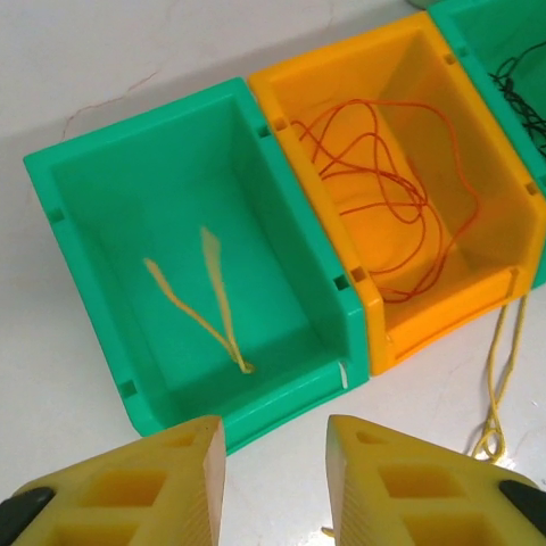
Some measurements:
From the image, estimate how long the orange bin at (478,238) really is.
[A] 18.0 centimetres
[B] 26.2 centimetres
[A] 18.0 centimetres
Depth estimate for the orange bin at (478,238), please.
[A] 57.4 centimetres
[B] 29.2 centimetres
[B] 29.2 centimetres
